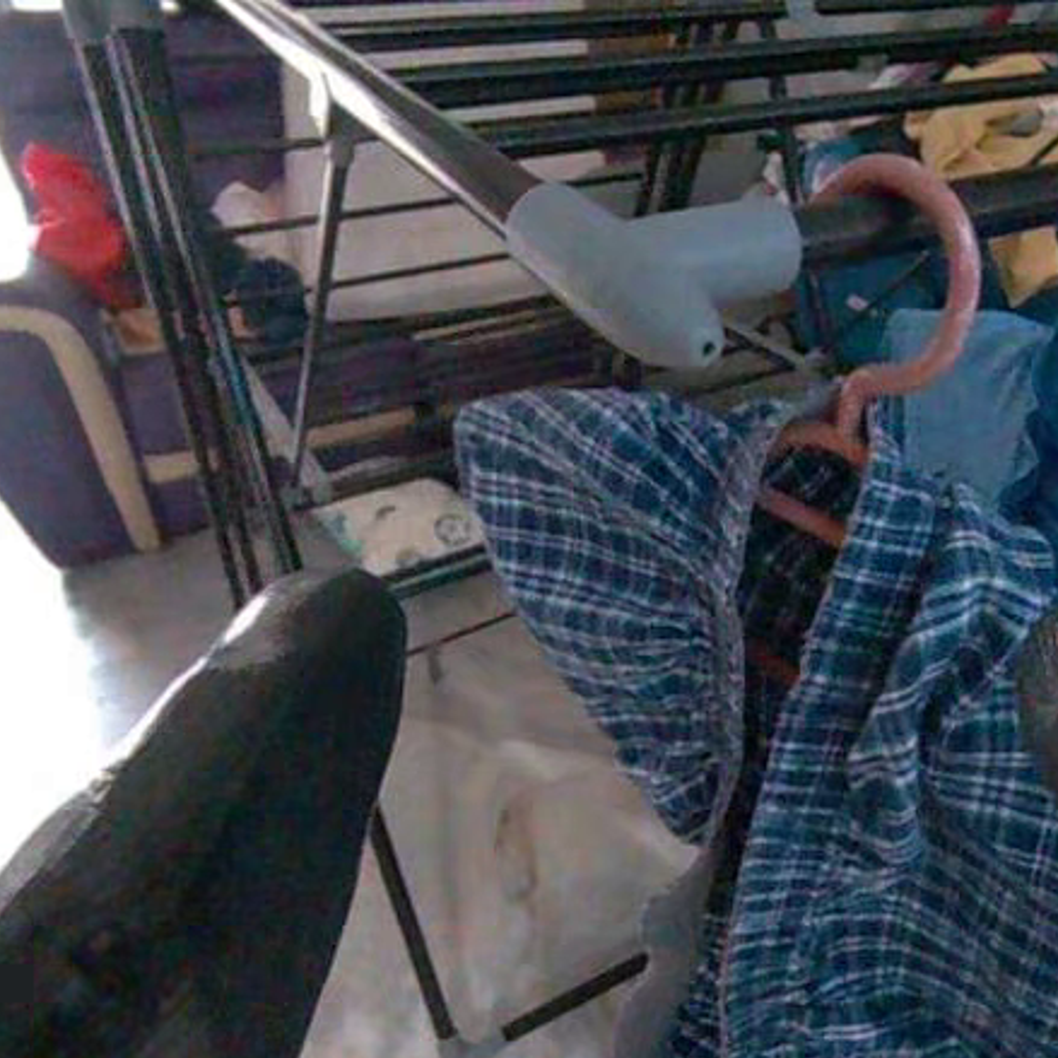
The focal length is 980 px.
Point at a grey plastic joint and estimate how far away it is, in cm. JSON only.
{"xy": [654, 278], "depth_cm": 20.6}
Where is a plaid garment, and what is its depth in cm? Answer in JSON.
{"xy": [883, 974], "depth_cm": 36.7}
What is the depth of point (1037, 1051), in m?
0.348
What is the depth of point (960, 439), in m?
0.413
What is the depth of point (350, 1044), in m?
0.902
